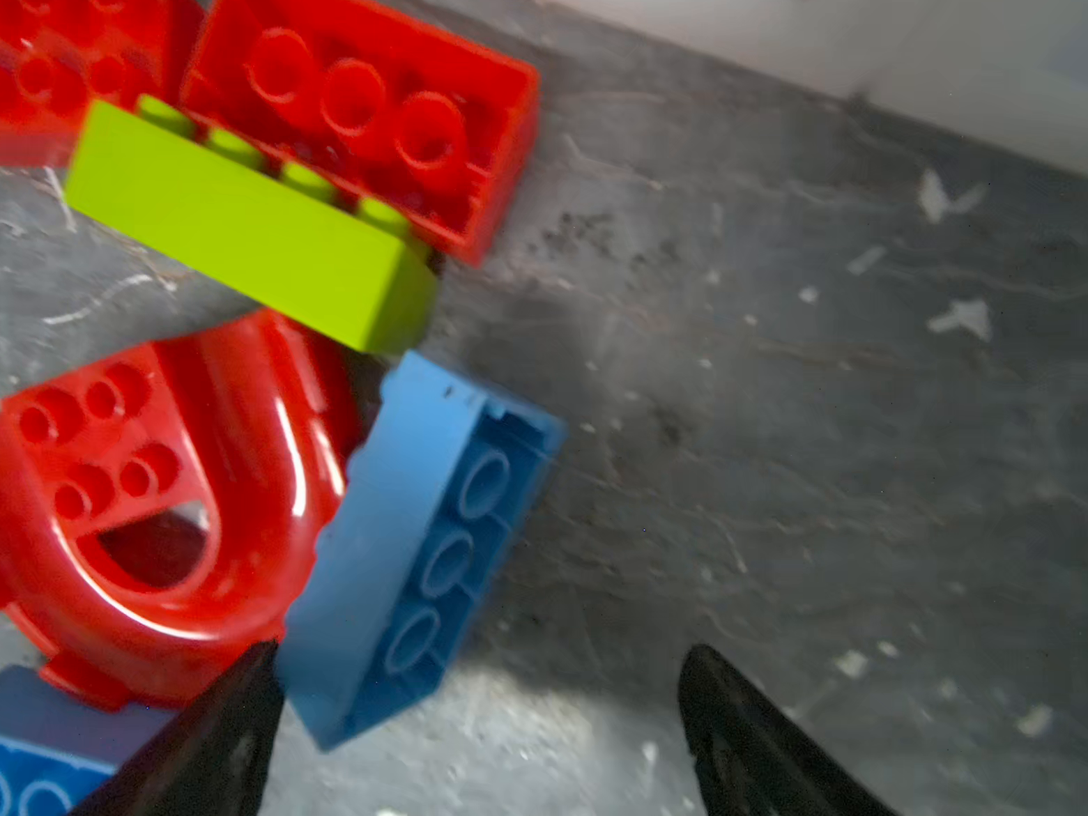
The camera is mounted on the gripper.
Input: At which pixel can you see a lime green brick, and how far away, in centimeters? Format: JSON
Output: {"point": [249, 226], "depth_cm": 8.4}
Input: What is the depth value of the upturned red brick at pixel 365,111, in centimeters? Format: JSON
Output: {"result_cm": 9.2}
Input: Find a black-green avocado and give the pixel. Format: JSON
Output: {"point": null}
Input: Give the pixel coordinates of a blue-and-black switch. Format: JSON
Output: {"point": null}
